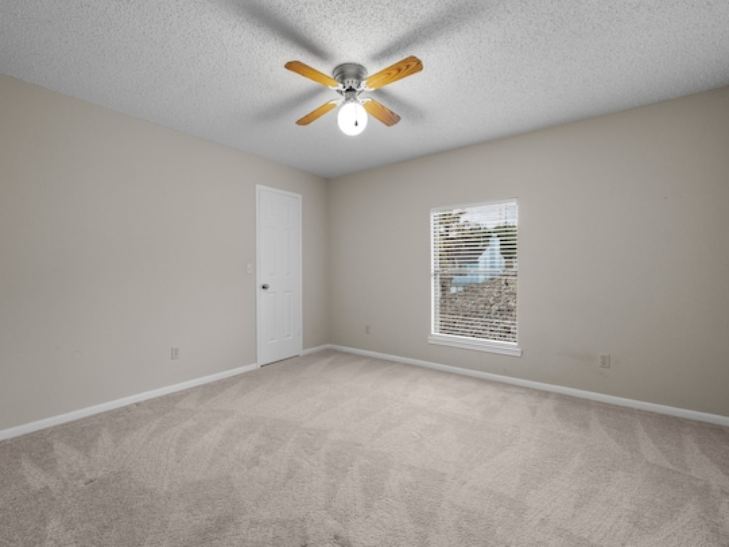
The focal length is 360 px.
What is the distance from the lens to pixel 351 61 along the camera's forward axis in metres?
2.40

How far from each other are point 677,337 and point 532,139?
7.10 ft

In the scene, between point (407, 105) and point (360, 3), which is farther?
point (407, 105)

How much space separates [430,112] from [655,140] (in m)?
1.88

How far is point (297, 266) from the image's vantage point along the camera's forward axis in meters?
4.88

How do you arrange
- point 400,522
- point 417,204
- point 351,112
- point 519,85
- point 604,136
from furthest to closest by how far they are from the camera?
1. point 417,204
2. point 604,136
3. point 519,85
4. point 351,112
5. point 400,522

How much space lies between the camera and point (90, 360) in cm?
281

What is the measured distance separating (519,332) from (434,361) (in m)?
1.06

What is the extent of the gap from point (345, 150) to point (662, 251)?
313 cm

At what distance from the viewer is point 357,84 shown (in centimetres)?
252

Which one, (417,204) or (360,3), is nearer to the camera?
(360,3)

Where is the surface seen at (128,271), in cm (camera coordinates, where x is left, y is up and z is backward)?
(214, 2, -308)

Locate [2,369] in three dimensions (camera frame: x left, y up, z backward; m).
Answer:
(2.57, -0.68, -2.34)

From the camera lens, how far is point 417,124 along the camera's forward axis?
3.50m

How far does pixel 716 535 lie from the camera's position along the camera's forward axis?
1.76 metres

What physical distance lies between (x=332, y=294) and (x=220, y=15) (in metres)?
3.90

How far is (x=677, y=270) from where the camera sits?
3.14 m

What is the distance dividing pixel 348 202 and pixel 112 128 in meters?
2.97

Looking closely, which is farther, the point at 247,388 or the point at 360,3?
the point at 247,388

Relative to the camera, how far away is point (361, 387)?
3680mm

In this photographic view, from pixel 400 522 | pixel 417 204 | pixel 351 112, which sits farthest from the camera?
pixel 417 204

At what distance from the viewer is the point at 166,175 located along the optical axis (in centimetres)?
337

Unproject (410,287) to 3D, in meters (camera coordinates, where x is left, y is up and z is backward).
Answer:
(-0.57, -0.18, -4.64)
